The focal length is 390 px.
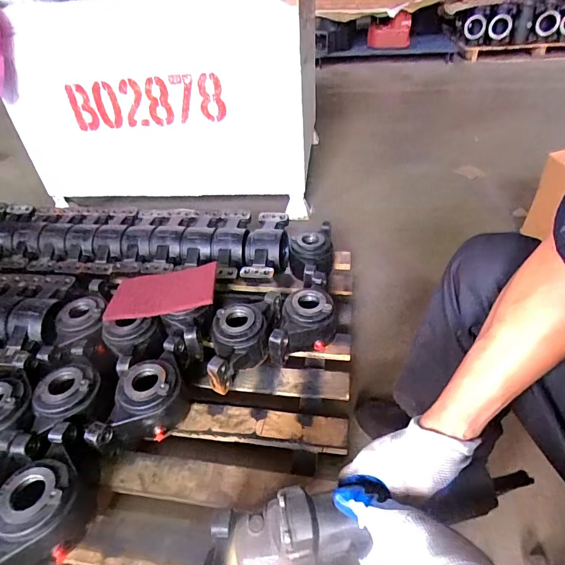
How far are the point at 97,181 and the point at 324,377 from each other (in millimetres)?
1194

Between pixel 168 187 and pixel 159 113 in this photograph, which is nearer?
pixel 159 113

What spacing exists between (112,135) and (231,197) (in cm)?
45.8

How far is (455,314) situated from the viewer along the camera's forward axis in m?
0.493

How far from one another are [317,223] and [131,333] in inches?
34.78

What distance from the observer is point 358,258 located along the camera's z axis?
121.4 centimetres

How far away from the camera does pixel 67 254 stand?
1.050 metres

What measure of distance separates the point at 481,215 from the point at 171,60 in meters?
1.170

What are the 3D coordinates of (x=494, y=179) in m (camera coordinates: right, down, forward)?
(0.894, -0.435, 1.630)

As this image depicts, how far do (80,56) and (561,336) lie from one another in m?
1.383

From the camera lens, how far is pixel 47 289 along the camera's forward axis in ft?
2.946

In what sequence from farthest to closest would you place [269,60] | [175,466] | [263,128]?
[263,128]
[269,60]
[175,466]

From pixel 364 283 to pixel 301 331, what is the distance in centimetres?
44.5

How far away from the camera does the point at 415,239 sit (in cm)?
132.1

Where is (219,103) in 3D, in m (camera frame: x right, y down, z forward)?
(-0.199, -0.562, 1.213)

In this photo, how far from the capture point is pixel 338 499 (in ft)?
1.255

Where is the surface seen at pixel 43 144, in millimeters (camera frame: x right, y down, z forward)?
(-844, -485, 1365)

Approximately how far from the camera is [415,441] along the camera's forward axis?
381 millimetres

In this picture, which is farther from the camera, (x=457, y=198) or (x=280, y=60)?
(x=457, y=198)

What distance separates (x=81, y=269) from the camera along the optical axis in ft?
3.343

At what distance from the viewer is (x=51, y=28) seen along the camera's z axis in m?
1.102

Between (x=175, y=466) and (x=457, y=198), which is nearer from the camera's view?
(x=175, y=466)

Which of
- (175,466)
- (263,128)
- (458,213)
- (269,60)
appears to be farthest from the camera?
(458,213)
